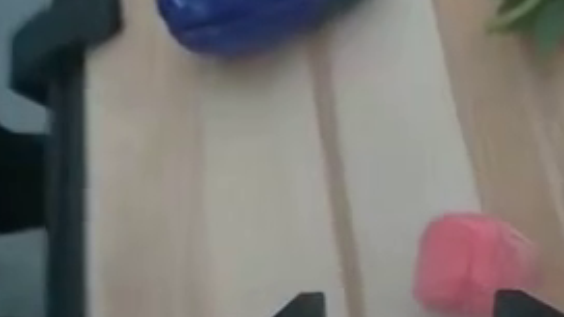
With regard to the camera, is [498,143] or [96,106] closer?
[498,143]

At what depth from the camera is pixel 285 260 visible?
0.675ft

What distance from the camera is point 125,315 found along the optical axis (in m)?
0.231

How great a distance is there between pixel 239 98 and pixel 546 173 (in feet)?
0.355

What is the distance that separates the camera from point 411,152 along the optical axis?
0.196m

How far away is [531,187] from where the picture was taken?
6.85 inches

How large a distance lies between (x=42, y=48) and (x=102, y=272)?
4.08 inches

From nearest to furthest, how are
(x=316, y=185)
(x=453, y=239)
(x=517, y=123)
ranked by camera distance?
(x=453, y=239) < (x=517, y=123) < (x=316, y=185)

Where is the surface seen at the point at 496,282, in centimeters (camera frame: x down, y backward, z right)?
(3.0, -15.5, 5.1)

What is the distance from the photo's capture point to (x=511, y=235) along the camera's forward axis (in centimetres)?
16.0

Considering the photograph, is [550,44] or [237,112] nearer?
[550,44]

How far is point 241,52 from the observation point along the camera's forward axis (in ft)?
0.758

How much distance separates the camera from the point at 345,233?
198 mm

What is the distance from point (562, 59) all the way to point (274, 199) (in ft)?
0.314

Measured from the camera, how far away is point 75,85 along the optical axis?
0.928 feet

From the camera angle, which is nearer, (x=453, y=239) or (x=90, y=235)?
(x=453, y=239)

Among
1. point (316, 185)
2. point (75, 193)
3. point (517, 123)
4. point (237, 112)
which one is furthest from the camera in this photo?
point (75, 193)

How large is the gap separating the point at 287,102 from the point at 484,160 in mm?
71

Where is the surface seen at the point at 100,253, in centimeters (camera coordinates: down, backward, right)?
(3.4, -24.6, -6.4)

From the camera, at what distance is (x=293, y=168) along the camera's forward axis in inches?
8.49

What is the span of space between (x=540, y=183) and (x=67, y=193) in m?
0.175

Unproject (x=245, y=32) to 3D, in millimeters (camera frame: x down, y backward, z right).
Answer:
(-40, -221, -11)

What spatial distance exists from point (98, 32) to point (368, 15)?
4.55 inches
